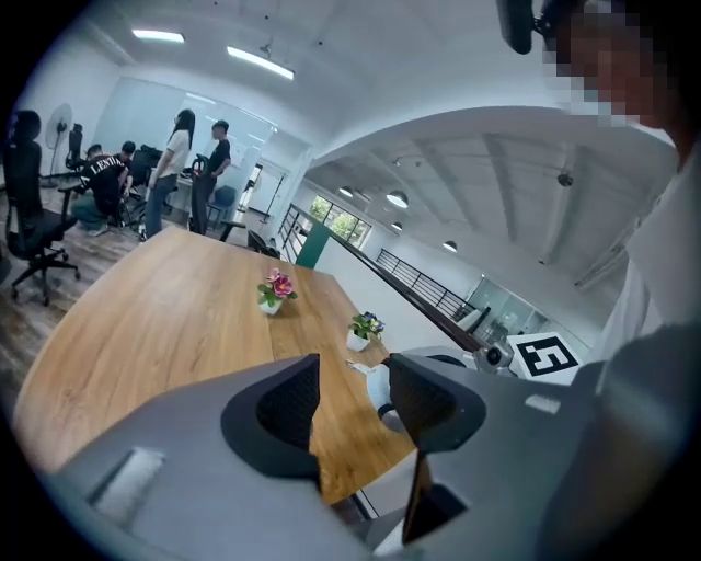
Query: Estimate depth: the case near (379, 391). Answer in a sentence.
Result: The case near (379, 391) sits 12.6 centimetres from the camera.
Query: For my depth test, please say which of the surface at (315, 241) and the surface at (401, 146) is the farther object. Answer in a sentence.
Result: Measured from the camera, the farther of the surface at (315, 241) and the surface at (401, 146) is the surface at (401, 146).
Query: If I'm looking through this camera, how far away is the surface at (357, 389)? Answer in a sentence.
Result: The camera sees the surface at (357, 389) at a depth of 41.0 centimetres.
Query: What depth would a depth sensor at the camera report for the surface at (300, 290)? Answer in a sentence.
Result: The camera depth at the surface at (300, 290) is 74.0 centimetres.
